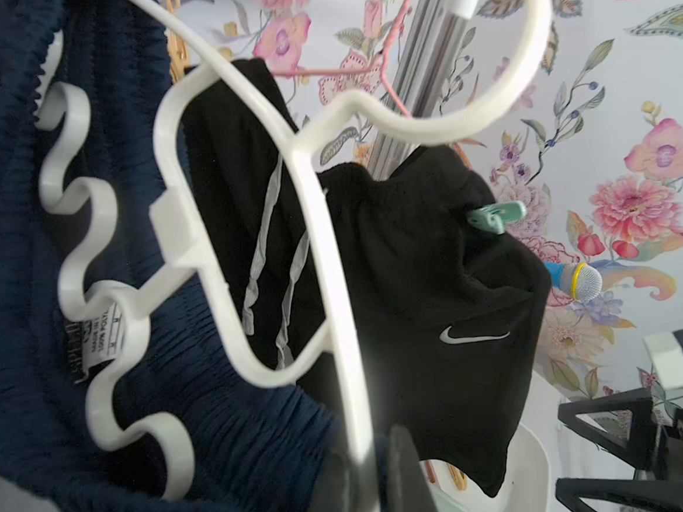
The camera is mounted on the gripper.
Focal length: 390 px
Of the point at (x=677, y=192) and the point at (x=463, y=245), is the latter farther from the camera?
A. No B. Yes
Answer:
A. No
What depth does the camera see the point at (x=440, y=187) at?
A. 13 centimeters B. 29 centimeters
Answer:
B. 29 centimeters
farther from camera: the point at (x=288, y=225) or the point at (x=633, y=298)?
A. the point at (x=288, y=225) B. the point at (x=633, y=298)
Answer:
B. the point at (x=633, y=298)
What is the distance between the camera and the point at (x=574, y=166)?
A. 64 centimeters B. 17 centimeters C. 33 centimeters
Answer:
A. 64 centimeters
